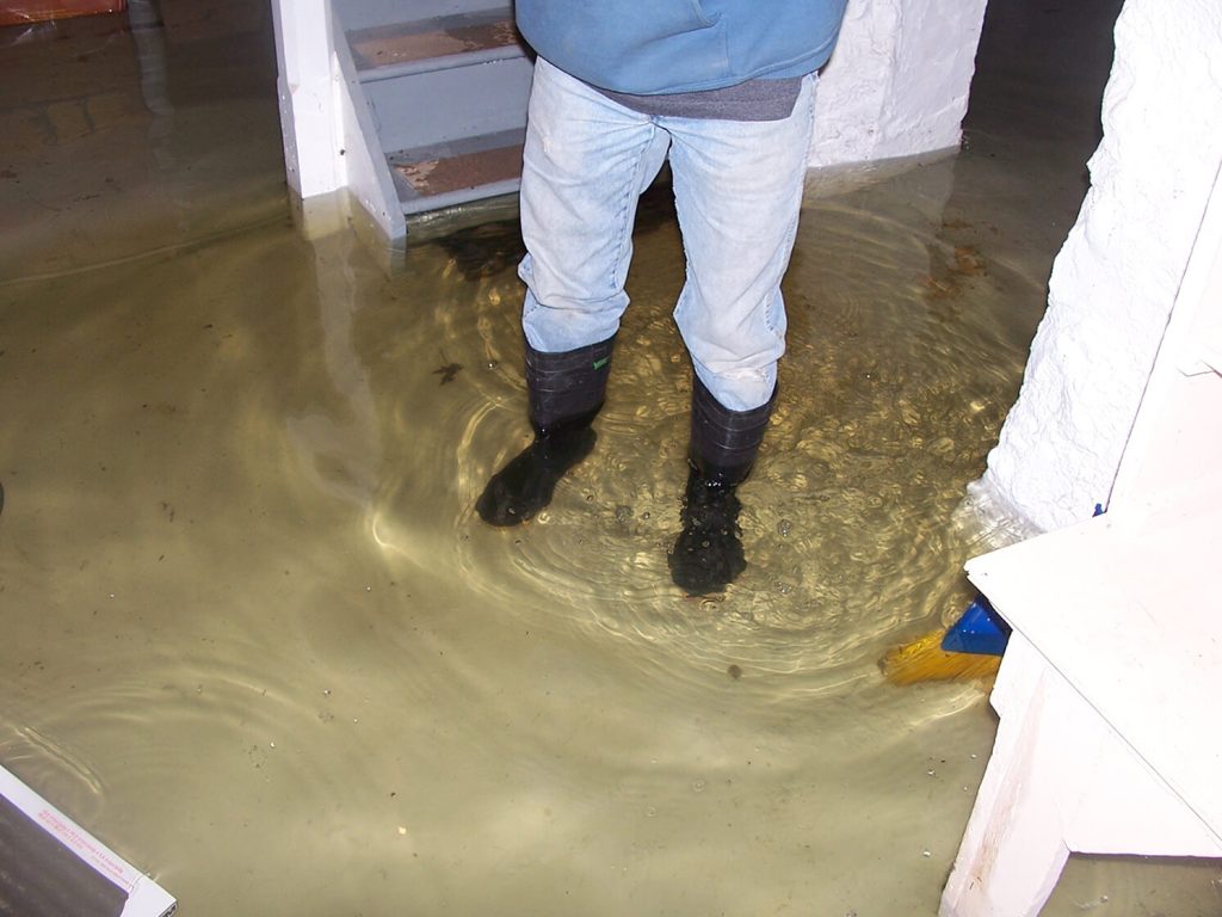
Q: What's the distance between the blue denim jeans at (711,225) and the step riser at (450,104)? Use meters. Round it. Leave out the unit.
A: 1.4
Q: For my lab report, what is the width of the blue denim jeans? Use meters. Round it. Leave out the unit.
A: 0.5
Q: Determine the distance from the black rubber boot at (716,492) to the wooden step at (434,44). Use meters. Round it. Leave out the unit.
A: 1.3
